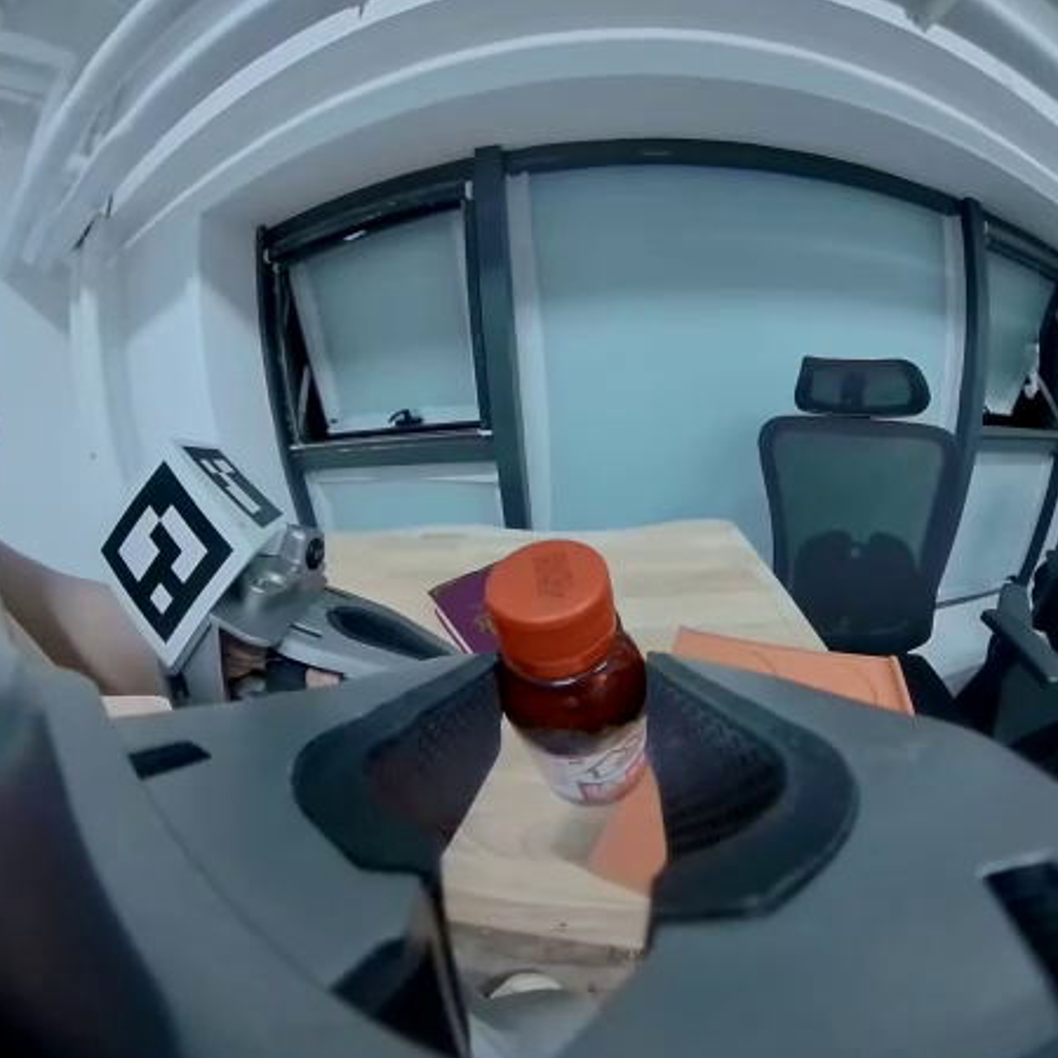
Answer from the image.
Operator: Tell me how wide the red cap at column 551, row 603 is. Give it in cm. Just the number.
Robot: 3.3
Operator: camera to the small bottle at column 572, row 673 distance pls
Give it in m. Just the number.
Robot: 0.094
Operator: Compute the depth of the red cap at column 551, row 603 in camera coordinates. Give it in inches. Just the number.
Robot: 3.5
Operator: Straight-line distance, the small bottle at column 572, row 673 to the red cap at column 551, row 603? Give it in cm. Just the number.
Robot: 2.4
